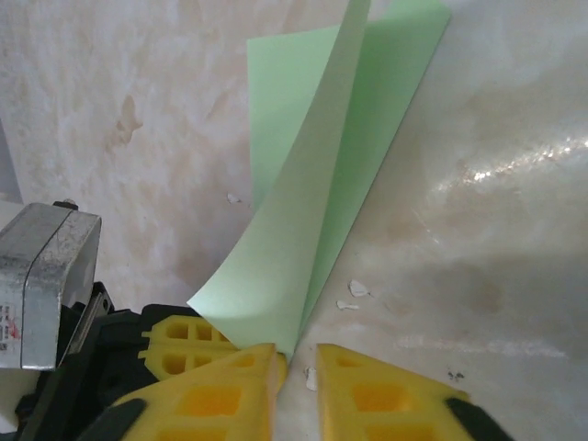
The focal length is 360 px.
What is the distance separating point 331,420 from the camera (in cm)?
6.1

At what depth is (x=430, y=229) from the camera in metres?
0.114

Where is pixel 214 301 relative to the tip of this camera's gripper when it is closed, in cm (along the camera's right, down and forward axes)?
(-3.1, -0.6, 4.2)

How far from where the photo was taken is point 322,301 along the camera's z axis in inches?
6.05

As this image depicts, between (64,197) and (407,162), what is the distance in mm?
437

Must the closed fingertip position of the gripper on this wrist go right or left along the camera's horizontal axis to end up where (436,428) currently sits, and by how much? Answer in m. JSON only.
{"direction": "right", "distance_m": 0.022}

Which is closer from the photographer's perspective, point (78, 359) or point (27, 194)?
point (78, 359)

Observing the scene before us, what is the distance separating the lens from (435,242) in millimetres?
113

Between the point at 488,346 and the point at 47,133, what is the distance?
19.56 inches

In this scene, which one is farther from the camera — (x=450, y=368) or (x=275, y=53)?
(x=275, y=53)

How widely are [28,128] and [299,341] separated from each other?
52.6 centimetres

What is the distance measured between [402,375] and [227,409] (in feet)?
0.116

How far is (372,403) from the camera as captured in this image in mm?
72

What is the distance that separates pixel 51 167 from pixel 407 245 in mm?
468

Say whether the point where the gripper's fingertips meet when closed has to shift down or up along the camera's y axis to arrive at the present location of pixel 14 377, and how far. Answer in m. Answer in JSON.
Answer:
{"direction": "down", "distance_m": 0.020}

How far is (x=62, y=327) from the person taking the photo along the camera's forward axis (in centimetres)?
11.1

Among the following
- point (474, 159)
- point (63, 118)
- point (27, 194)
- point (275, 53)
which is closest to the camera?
point (474, 159)

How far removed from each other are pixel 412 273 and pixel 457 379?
1.46 inches

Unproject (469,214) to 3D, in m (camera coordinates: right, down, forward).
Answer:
(0.051, -0.003, 0.105)

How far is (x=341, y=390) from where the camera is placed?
0.067 metres

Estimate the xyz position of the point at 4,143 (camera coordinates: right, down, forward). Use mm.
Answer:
(-538, -149, 662)

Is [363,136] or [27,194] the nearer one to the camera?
[363,136]

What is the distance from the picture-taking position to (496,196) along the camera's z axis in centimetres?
9.9

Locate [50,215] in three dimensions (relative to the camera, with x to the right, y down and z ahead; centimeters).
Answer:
(-8.3, -0.3, 12.2)

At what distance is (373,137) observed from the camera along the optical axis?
12.2 centimetres

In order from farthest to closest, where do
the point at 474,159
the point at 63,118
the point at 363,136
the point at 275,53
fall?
1. the point at 63,118
2. the point at 275,53
3. the point at 363,136
4. the point at 474,159

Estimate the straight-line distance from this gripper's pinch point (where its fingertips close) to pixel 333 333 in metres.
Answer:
0.062
